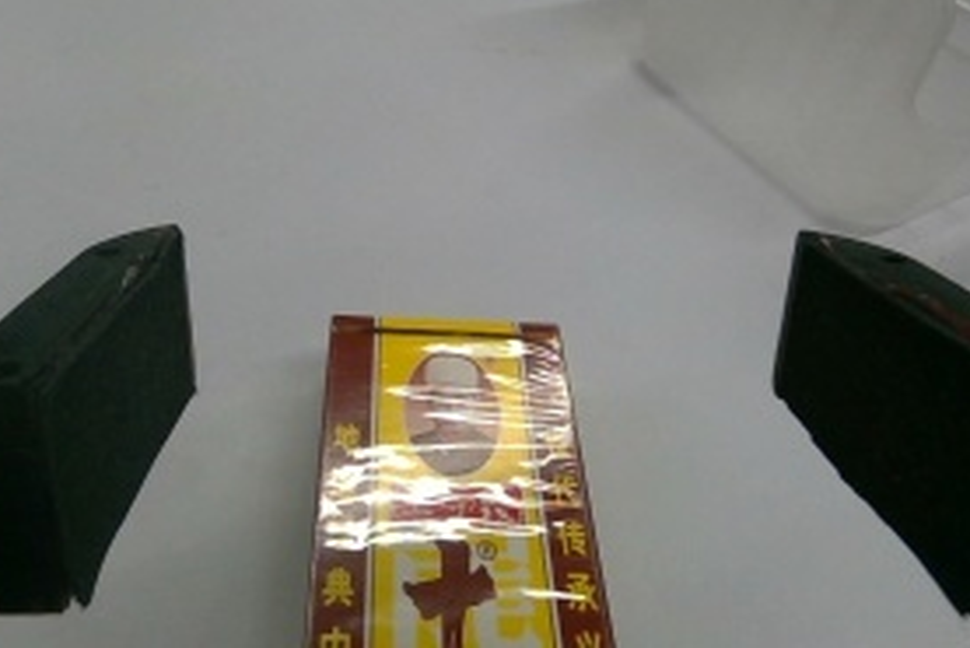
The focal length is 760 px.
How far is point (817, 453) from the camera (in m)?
0.206
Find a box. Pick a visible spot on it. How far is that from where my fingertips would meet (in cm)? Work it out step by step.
Where the fingertips would meet: pixel (474, 278), depth ≈ 11.4 cm
Box: pixel (463, 495), depth ≈ 16.4 cm
Ahead = object depth − fingertip depth = 16.4 − 11.4 = 5.0 cm
Right of the fingertips ≈ 0.2 cm
Down from the fingertips ≈ 5.0 cm
Total distance = √(ahead² + right² + down²) = √(5.0² + 0.2² + 5.0²) = 7.1 cm
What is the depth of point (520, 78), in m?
0.323
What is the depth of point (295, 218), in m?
0.253
